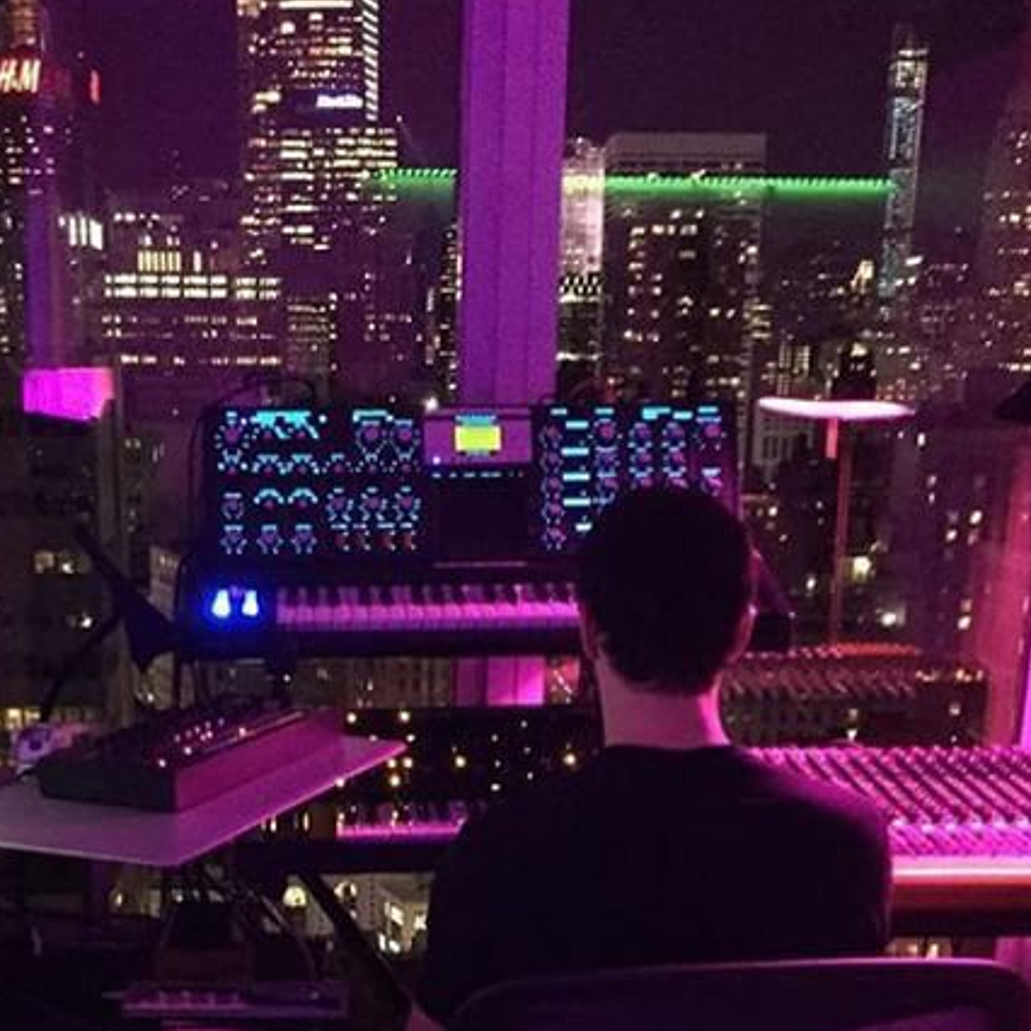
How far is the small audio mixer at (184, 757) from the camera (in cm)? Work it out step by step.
Edge pixels: (52, 799), (321, 711)
Actual size: about 31.9 cm
Size in the image = sqrt((321 - 52)^2 + (799 - 711)^2) = 283 px
Focal length: about 1600 px
Depth = focal length * actual size / size in the image = 1600 * 31.9 / 283 = 180.4 cm
